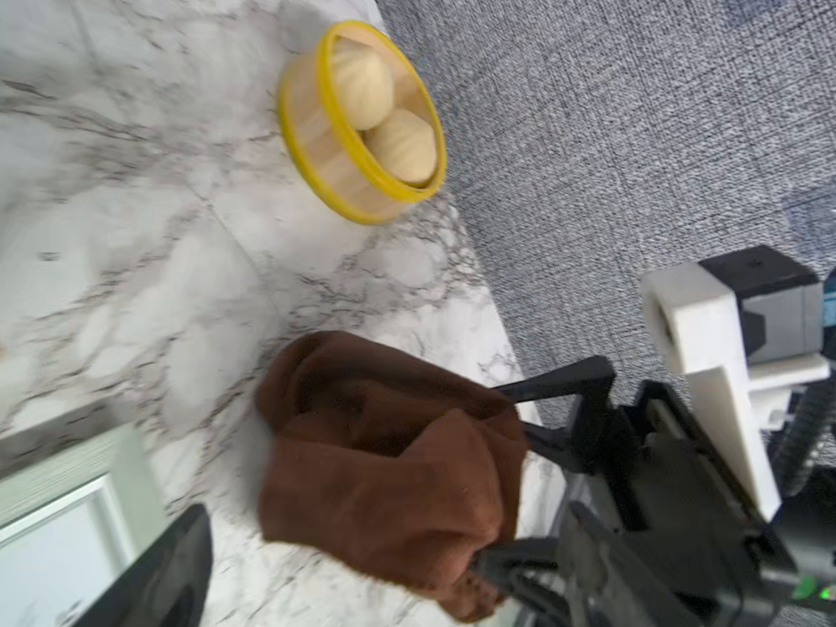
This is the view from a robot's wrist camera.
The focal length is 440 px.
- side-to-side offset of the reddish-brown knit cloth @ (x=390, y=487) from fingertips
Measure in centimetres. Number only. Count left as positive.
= -0.7
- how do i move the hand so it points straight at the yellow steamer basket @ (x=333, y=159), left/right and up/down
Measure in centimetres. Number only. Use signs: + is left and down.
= (3.1, -0.4)
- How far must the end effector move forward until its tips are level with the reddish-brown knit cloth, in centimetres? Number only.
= 6.1
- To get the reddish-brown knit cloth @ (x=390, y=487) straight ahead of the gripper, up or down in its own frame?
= down
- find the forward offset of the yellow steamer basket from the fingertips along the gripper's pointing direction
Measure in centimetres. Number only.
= 28.9
